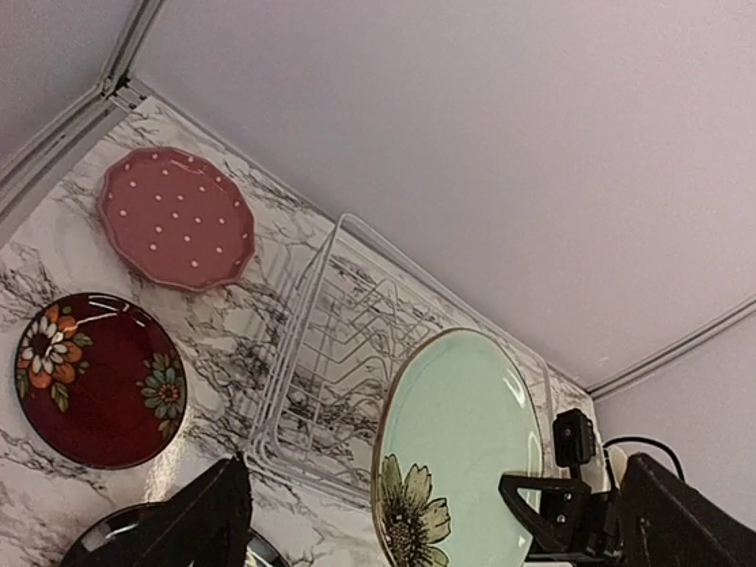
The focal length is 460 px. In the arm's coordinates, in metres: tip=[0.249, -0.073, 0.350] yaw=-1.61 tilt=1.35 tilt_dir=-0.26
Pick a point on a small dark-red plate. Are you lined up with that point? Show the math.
Small dark-red plate: pixel (99, 376)
Where the gripper would land if it went straight down: (134, 546)
Error right in the image ≈ -0.073 m
Error up in the image ≈ 0.127 m
Image right, in the arm's axes = (cos(yaw), sin(yaw)) = (cos(-1.61), sin(-1.61)) = (-0.039, -0.999)
Image up, in the arm's axes = (-sin(yaw), cos(yaw)) = (0.999, -0.039)
Move = error right × image right + error up × image up = -0.073 × (-0.039, -0.999) + 0.127 × (0.999, -0.039) = (0.130, 0.068) m
Target = tip + move = (0.249, -0.073) + (0.130, 0.068) = (0.379, -0.005) m
Length of the move = √(0.130² + 0.068²) = 0.147 m
Lined up (within 0.02 m)? 0.147 ≥ 0.02, so no
